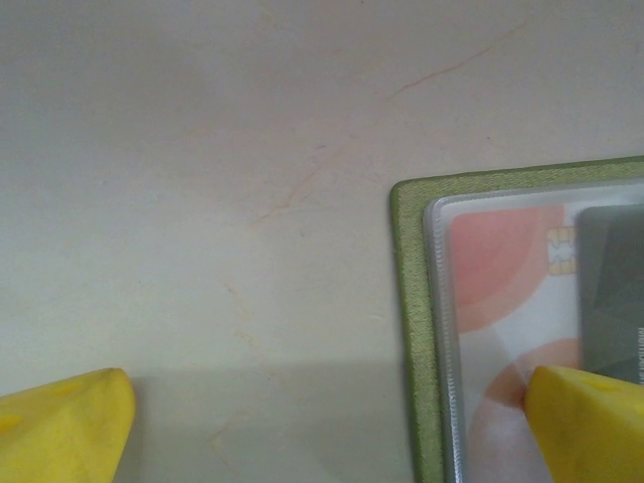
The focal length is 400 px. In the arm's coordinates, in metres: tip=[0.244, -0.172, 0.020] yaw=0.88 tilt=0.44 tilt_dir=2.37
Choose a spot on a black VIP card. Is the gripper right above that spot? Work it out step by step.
Black VIP card: pixel (609, 230)
Spot straight below the gripper: (328, 377)
Gap right in the image ≈ 0.065 m
Gap up in the image ≈ 0.036 m
Image right, in the arm's axes = (cos(yaw), sin(yaw)) = (cos(0.88), sin(0.88)) = (0.637, 0.771)
Image up, in the arm's axes = (-sin(yaw), cos(yaw)) = (-0.771, 0.637)
Move = gap right * image right + gap up * image up = 0.065 * (0.637, 0.771) + 0.036 * (-0.771, 0.637) = (0.014, 0.073) m
Target = tip + move = (0.244, -0.172) + (0.014, 0.073) = (0.258, -0.099) m
Distance to move = sqrt(0.014^2 + 0.073^2) = 0.074 m
Lined up (within 0.02 m)? 0.074 >= 0.02, so no
